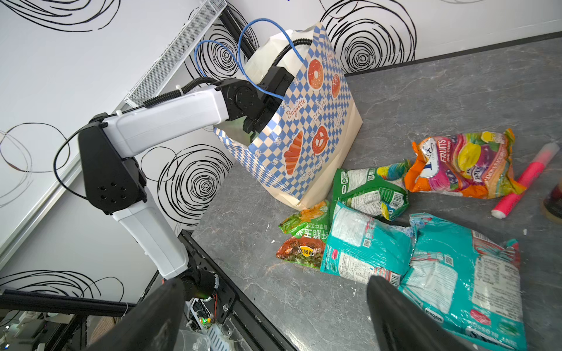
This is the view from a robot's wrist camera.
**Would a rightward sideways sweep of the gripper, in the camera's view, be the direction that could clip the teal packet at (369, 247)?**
yes

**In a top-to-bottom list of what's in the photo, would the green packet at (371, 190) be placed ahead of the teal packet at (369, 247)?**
yes

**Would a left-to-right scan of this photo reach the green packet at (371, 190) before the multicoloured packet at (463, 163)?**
yes

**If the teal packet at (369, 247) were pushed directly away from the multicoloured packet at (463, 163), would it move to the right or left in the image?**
left

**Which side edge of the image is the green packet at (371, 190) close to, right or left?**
right

